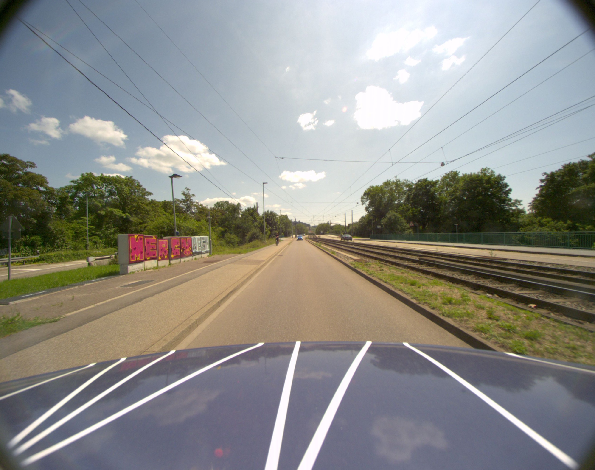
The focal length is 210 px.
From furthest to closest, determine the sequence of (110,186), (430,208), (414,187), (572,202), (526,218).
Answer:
1. (414,187)
2. (430,208)
3. (526,218)
4. (572,202)
5. (110,186)

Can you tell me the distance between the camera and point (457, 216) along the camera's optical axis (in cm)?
5301

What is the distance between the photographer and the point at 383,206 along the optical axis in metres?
58.3

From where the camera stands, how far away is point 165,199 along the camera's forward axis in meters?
60.6

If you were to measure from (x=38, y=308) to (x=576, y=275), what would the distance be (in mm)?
15382

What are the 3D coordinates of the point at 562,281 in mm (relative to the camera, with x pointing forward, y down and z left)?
(6257, 1310, -7903)

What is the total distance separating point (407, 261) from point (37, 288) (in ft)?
49.9

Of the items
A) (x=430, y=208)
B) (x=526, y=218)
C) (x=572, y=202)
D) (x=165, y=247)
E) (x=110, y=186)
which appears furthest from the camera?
(x=430, y=208)

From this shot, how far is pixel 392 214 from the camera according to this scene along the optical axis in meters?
49.4

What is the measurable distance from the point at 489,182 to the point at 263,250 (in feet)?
163

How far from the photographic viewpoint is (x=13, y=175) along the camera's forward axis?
18759mm

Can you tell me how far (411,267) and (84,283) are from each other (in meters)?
12.6

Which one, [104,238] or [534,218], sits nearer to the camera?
[104,238]

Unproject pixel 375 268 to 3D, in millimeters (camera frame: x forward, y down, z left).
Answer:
(8889, 1325, -3276)

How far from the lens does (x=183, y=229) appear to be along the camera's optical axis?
49.3 feet

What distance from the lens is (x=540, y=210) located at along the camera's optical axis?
43343 mm

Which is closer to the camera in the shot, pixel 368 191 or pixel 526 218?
pixel 526 218

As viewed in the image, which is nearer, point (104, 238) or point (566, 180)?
point (104, 238)

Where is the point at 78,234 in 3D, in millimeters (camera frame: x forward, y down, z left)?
(27697, -310, 29233)

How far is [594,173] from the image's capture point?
121 ft

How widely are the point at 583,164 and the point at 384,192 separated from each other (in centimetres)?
3567

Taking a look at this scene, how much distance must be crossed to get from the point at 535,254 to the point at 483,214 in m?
38.0

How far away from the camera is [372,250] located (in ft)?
64.8
